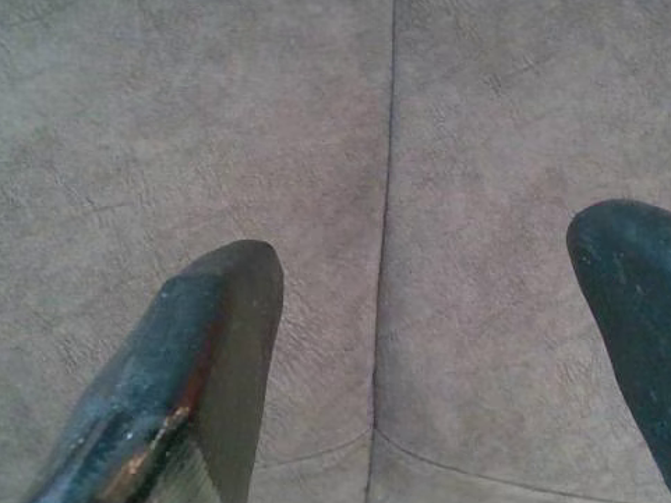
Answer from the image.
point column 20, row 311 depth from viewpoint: 24.3cm
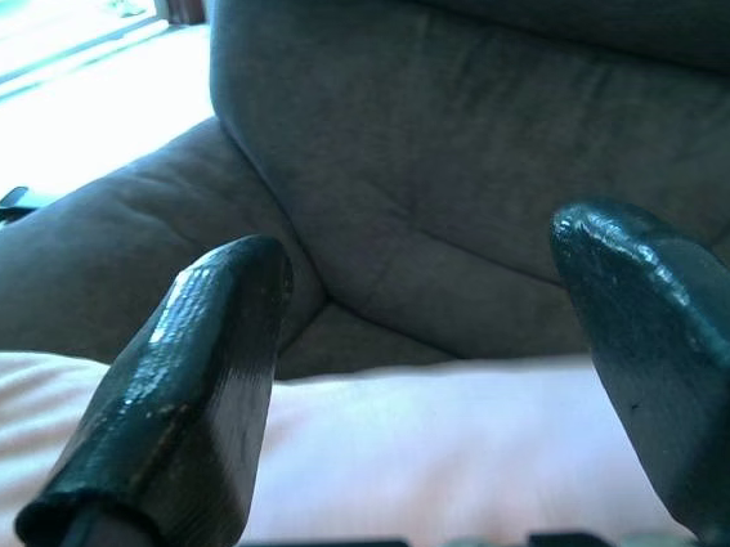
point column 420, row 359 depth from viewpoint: 53.1cm
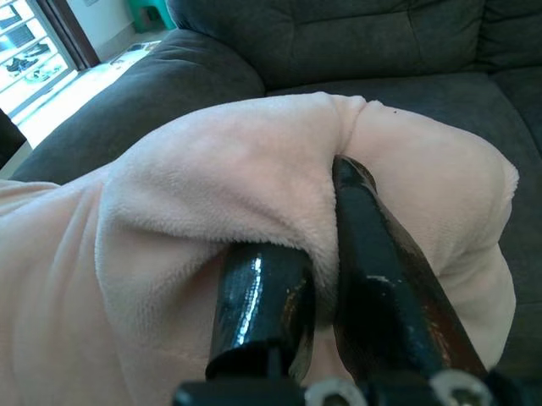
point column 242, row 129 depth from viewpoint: 7.4cm
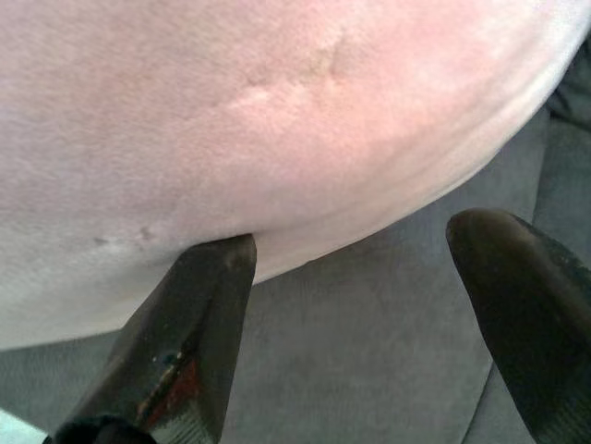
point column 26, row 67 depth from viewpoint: 5.1cm
